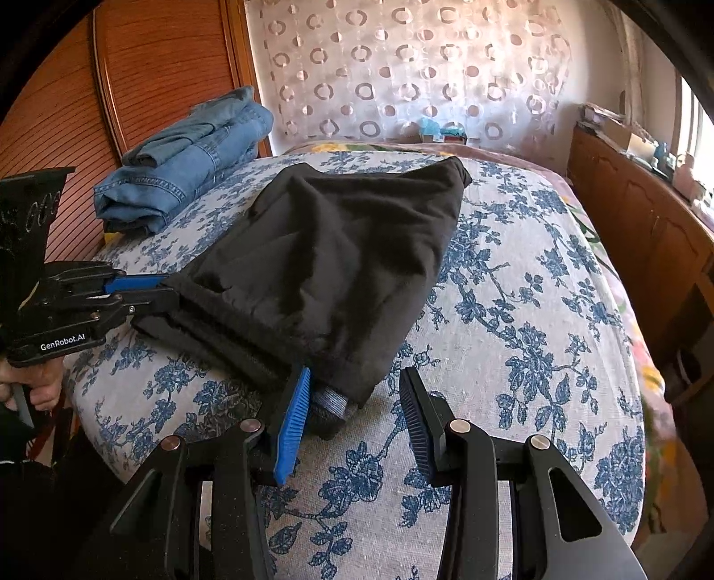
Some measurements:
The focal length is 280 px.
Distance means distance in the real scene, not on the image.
(1) what is distance between the spot at pixel (282, 130) and the spot at pixel (258, 170)
Solution: 79.5 in
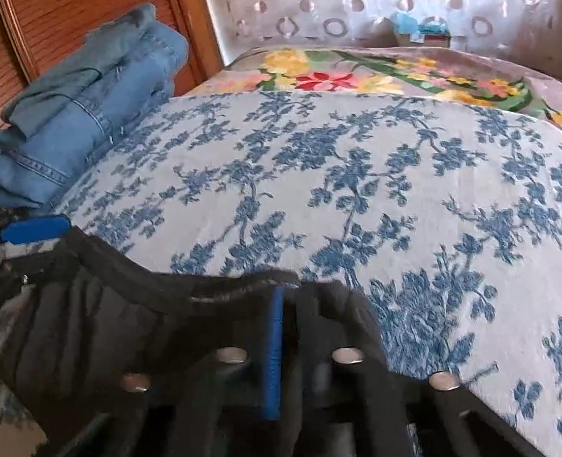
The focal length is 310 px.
(2) what is distance between the spot at pixel (414, 159) and the spot at pixel (43, 328)
Solution: 11.4 in
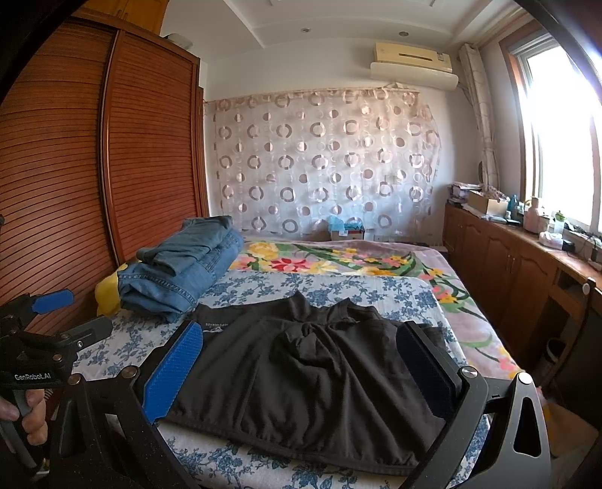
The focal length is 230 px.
(3) what is distance between the spot at pixel (247, 372) and the spot at pixel (285, 377)
Solution: 1.6 in
